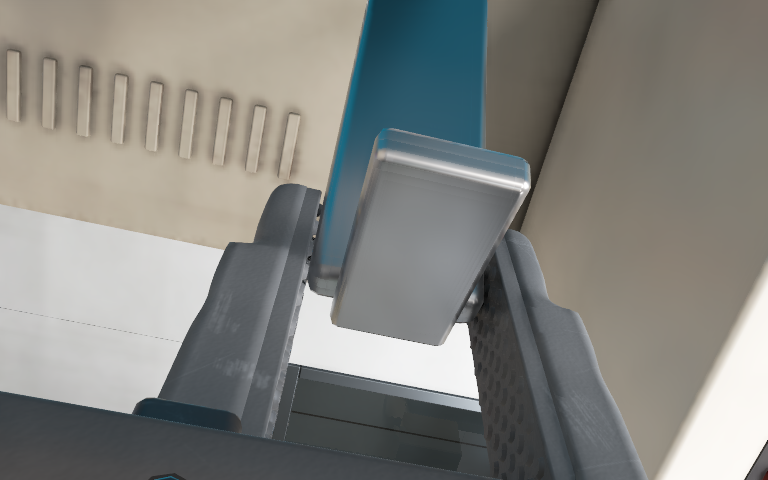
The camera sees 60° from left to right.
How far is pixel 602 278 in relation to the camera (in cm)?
51.6

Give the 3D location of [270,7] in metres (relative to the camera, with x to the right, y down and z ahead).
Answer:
(-0.113, -0.230, 0.665)

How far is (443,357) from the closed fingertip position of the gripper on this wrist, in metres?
1.732

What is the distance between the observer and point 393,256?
4.44 inches

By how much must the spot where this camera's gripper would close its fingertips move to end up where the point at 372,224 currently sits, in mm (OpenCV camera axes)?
(-4, -4, -46)

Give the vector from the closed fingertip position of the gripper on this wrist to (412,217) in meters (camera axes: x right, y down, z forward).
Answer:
(0.002, -0.005, -0.048)

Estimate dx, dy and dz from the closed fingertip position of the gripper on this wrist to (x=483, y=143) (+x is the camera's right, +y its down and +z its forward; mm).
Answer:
(21, -24, 10)

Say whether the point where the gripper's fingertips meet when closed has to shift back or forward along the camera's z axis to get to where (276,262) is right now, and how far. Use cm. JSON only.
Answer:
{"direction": "back", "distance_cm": 3.8}

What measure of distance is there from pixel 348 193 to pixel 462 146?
48 mm

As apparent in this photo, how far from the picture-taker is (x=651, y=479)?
1.288 feet

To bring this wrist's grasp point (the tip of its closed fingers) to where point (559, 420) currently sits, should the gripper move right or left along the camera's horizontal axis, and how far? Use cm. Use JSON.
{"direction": "right", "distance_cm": 2.3}

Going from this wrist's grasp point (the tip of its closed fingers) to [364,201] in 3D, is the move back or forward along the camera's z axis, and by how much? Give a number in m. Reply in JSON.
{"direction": "back", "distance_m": 0.049}

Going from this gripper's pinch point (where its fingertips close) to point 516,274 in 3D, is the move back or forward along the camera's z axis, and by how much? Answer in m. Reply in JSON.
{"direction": "back", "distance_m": 0.021}

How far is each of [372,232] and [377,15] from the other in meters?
0.097

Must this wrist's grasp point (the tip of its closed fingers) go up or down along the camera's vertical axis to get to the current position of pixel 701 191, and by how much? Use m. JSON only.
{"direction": "up", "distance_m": 0.030}

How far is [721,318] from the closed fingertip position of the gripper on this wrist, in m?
0.274

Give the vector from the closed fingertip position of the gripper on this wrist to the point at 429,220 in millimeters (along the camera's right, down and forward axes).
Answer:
(4, -4, -48)

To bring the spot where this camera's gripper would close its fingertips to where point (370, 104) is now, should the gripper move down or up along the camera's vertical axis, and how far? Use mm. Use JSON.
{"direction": "up", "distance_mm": 34}

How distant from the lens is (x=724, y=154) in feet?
1.271

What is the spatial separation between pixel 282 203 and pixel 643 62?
46.7cm
